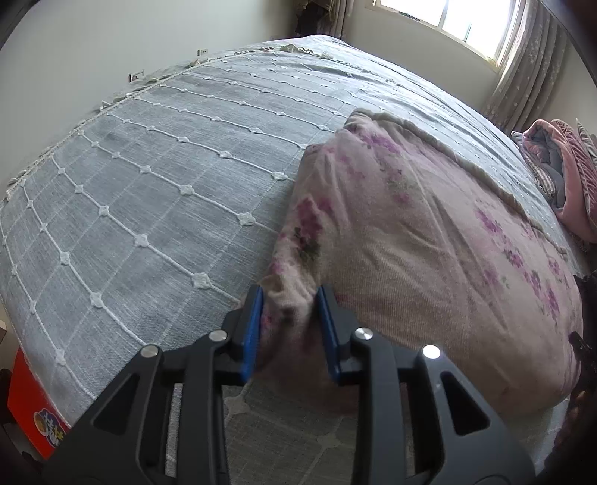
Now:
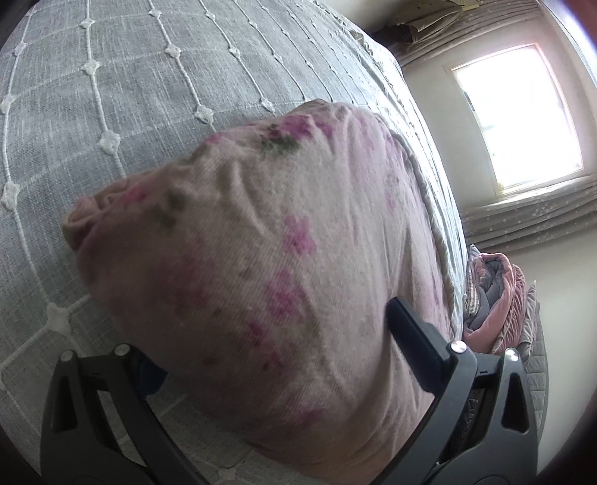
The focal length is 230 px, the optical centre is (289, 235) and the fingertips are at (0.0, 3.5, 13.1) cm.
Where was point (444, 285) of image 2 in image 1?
[503, 200]
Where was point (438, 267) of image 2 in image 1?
[486, 191]
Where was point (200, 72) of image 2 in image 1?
[217, 191]
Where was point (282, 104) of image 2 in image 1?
[288, 165]
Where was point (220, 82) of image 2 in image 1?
[236, 187]
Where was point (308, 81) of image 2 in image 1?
[290, 128]
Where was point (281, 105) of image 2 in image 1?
[288, 167]
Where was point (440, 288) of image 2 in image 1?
[500, 207]
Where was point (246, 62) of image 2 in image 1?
[240, 155]
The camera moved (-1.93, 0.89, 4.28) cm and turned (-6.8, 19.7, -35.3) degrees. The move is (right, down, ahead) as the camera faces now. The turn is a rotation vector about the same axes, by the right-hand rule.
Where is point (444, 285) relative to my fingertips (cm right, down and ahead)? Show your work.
Same point in image 1: (503, 200)
Lens distortion: too large to triangulate
Depth: about 25.9 cm
Right of the camera: about 21.6 cm
Down from the camera: about 7.0 cm
From the fingertips = (right, down, depth) - fingertips = (21.6, 7.0, 25.9) - (0.0, 3.5, 13.1) = (21.6, 3.5, 12.8) cm
Would the fingertips close on that exact spot? no
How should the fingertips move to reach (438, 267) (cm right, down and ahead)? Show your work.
Same point in image 1: (486, 191)
Lens distortion: too large to triangulate
Depth: about 24.3 cm
Right of the camera: about 18.8 cm
Down from the camera: about 4.0 cm
From the fingertips = (right, down, depth) - fingertips = (18.8, 4.0, 24.3) - (0.0, 3.5, 13.1) = (18.8, 0.5, 11.2) cm
Would the fingertips close on that exact spot? no
